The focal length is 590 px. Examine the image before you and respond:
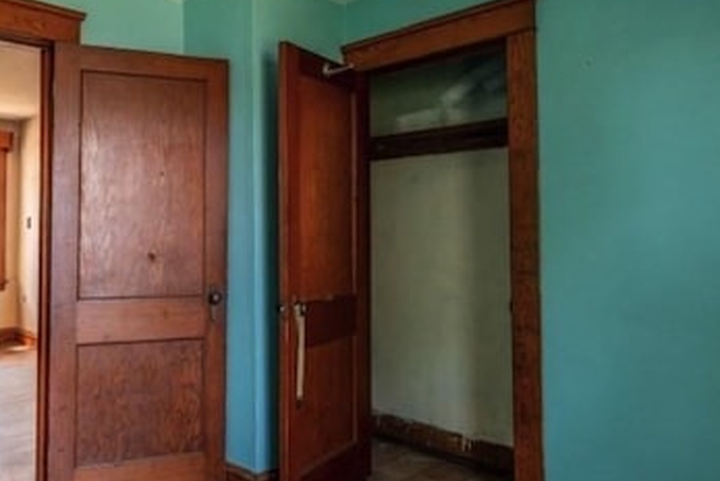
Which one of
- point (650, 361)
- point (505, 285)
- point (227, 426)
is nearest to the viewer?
point (650, 361)

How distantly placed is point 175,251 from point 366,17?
63.0 inches

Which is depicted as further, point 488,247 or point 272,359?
point 488,247

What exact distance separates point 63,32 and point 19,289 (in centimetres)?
503

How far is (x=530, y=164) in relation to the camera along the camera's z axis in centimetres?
265

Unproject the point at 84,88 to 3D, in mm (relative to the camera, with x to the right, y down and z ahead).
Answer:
(-1236, -681, 2494)

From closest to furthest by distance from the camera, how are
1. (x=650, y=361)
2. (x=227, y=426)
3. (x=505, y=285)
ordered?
(x=650, y=361)
(x=227, y=426)
(x=505, y=285)

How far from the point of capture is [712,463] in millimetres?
2241

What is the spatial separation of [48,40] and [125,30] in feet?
1.42

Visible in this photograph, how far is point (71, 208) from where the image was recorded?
7.96ft

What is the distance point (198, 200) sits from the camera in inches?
109

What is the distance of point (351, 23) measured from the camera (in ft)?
10.8

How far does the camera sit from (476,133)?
3.56 m

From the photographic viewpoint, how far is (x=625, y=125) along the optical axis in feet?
8.08

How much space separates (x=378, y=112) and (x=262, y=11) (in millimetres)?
1372

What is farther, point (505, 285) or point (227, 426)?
point (505, 285)

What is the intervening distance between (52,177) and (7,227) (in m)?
4.78

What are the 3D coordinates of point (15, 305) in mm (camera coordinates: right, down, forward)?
(-4146, 777, 6432)

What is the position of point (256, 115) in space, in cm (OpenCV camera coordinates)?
(-51, -60, 280)

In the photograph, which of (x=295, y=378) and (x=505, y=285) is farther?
(x=505, y=285)

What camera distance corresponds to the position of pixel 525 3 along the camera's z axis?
267cm

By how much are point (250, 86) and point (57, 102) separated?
89 cm

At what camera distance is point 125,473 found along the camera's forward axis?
2506 millimetres
